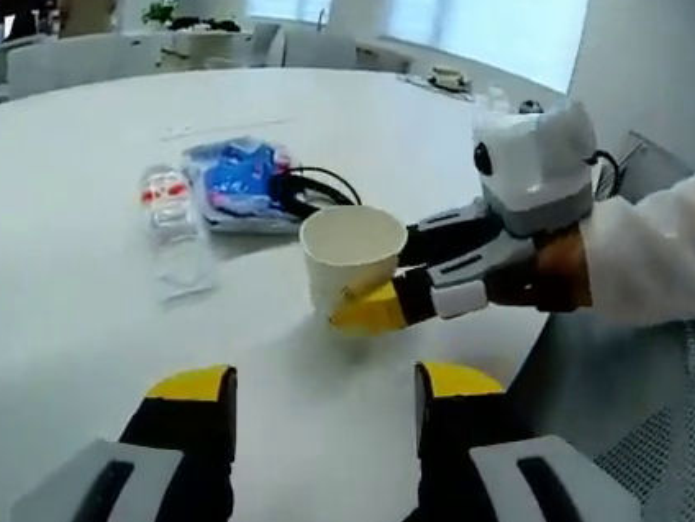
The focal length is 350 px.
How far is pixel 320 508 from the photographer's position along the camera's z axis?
0.522ft

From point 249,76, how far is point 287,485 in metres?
1.105

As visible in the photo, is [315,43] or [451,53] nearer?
[315,43]

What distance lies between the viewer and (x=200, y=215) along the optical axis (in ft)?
1.111

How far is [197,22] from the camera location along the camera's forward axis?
8.923 feet

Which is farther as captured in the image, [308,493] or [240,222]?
[240,222]

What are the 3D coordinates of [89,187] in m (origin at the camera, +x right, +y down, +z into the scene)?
(-0.322, -0.081, 0.337)

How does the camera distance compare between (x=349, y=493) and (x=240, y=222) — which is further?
(x=240, y=222)

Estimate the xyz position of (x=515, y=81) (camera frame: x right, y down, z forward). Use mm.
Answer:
(1238, -1235, 2030)

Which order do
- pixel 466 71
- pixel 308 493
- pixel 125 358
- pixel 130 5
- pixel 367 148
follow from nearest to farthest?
pixel 308 493
pixel 125 358
pixel 367 148
pixel 466 71
pixel 130 5

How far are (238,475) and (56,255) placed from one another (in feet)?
0.856

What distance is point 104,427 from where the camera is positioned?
15.6cm

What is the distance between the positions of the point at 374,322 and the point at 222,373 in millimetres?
117

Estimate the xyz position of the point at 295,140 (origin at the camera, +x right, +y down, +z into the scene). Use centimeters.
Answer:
(-8.9, -20.8, 57.0)

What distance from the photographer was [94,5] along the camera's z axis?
144.8 cm

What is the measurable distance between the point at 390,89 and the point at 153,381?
124.1cm

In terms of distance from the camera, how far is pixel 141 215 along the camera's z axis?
32.4 centimetres

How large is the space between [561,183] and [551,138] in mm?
26

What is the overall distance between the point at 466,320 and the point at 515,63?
97.01 inches

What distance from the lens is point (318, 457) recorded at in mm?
185

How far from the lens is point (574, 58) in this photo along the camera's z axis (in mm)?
1671

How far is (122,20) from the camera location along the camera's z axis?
11.650 feet

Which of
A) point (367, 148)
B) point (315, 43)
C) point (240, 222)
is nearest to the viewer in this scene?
point (240, 222)
